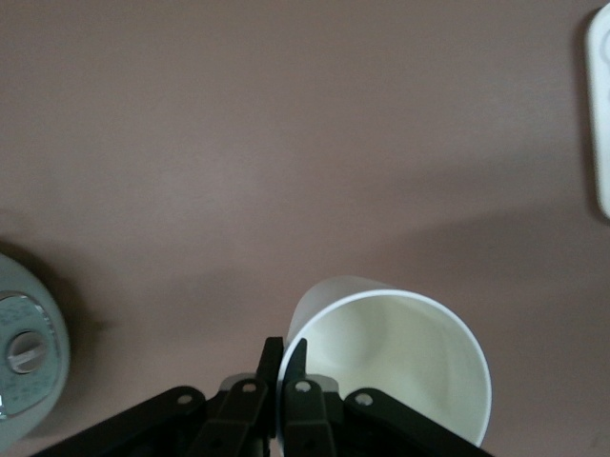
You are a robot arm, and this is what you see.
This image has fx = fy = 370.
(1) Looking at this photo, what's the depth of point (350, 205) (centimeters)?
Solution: Close to 40.2 cm.
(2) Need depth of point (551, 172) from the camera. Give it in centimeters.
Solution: 38.3 cm, roughly.
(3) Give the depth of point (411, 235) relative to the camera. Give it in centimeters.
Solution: It's about 40.2 cm away.
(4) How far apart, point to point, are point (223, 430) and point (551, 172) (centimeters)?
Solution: They're about 41.7 cm apart.
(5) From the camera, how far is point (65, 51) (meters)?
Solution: Estimated at 0.401 m.
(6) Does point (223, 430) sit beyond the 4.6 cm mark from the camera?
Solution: yes
